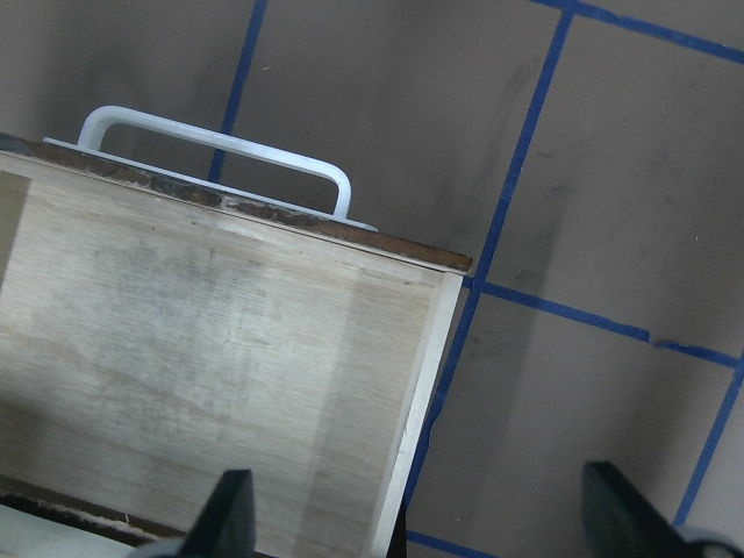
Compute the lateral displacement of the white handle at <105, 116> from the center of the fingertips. Left 17.6cm
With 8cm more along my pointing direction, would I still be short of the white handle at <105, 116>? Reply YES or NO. YES
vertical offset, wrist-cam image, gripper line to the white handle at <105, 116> Up 14.1cm
